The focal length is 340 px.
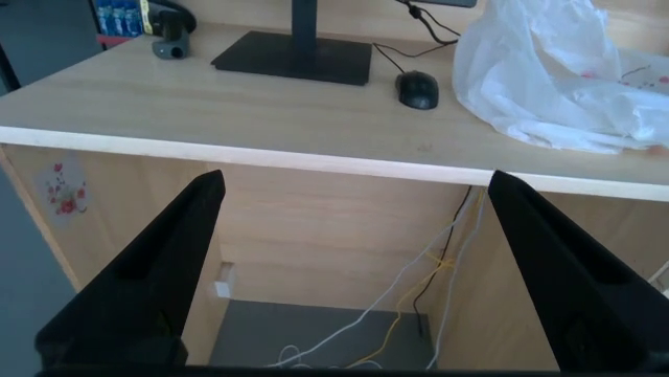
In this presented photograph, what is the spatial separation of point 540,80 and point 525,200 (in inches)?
12.52

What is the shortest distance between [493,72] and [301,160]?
9.97 inches

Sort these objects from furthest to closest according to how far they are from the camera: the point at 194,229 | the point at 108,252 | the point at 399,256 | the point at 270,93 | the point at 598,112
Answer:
the point at 399,256
the point at 108,252
the point at 270,93
the point at 598,112
the point at 194,229

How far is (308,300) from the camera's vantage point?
1160mm

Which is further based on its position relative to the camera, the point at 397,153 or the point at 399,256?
the point at 399,256

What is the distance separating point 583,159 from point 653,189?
69 mm

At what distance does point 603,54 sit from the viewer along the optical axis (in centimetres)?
46.7

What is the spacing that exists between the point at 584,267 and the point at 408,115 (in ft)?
1.057

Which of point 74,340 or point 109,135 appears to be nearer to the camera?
point 74,340

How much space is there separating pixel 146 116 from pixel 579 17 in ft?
1.933

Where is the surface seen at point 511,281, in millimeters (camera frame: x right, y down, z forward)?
(368, 179, 691)

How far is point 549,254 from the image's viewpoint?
9.3 cm

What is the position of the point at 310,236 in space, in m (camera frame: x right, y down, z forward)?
(-0.064, 0.122, 0.979)

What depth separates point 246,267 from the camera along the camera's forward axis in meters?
1.079

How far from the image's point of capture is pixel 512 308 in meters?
0.682

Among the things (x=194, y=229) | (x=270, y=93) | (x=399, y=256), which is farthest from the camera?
(x=399, y=256)

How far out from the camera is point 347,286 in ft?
3.617

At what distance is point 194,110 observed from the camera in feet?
1.202

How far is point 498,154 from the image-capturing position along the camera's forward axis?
0.343 meters

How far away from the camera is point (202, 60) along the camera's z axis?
47.1 centimetres

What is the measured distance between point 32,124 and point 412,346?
3.504 ft

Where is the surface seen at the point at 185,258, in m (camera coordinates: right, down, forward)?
(-0.041, 0.018, 0.094)

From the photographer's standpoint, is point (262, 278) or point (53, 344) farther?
point (262, 278)
